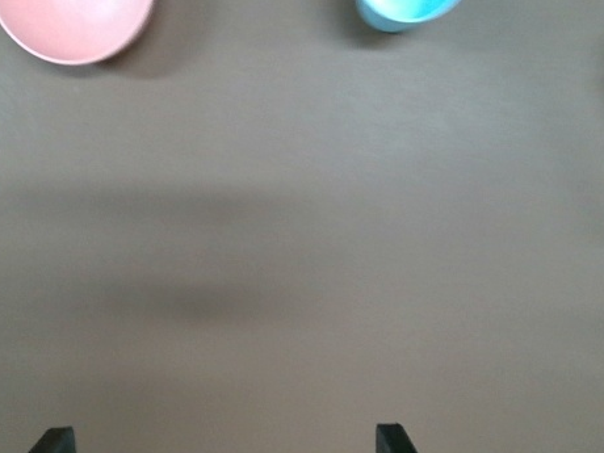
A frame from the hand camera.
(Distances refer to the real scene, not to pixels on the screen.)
Input: What is the direct line distance between pixel (466,71) and pixel (201,280)?
Output: 29.4 cm.
Input: please estimate depth for pixel (466,71)
Output: 44.2 cm.
Input: Tell me how far into the scene pixel (201,280) sits, measured from the camera.
Output: 46.7 cm.
Input: In this picture, how far from the camera is pixel (217,4)?
Output: 43.5 cm.
